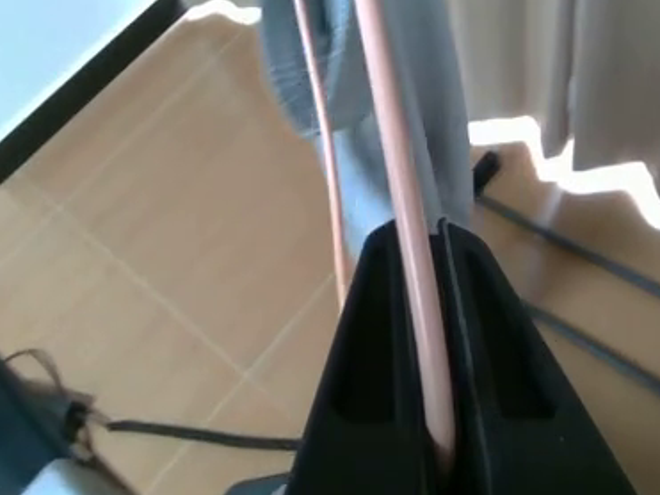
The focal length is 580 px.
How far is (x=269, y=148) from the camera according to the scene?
1507mm

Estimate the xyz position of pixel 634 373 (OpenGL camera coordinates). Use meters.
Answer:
(0.523, -0.215, -0.945)

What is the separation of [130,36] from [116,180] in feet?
1.76

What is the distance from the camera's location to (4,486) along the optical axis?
41.8 centimetres

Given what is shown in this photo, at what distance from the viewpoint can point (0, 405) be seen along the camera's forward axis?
0.46m

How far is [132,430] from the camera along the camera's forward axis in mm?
1263

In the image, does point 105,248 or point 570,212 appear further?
point 105,248

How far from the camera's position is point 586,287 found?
1.03m

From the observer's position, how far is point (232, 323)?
131.6 cm

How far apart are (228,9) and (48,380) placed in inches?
42.34

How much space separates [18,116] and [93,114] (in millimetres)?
245

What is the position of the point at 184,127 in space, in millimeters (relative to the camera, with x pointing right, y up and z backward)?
(-400, 334, -1665)

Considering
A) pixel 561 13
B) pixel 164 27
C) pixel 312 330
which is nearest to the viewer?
pixel 561 13

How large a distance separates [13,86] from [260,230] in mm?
994

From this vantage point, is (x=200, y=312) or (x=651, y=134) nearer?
(x=651, y=134)

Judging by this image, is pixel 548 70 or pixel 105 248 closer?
pixel 548 70

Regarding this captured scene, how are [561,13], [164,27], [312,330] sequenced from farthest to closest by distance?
[164,27] → [312,330] → [561,13]

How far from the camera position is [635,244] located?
1.03 meters

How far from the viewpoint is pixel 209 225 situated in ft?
4.85

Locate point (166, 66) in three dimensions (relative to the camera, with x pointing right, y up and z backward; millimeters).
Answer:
(-481, 537, -1788)

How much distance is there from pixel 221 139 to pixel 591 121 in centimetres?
94.5

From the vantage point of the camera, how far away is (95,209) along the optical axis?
65.07 inches

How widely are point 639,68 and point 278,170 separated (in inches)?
33.49
